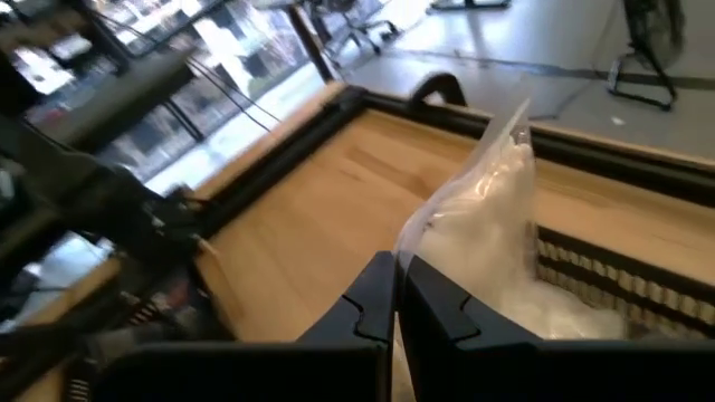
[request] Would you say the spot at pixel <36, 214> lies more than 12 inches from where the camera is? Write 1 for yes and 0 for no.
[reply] 1
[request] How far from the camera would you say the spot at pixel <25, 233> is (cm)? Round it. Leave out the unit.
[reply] 67
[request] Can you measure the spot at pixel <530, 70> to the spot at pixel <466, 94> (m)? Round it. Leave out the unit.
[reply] 0.34
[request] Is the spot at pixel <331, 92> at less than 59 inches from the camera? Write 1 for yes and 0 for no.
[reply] 1
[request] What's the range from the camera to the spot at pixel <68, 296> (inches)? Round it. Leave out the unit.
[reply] 22
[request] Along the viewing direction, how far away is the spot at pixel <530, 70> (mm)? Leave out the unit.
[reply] 1920
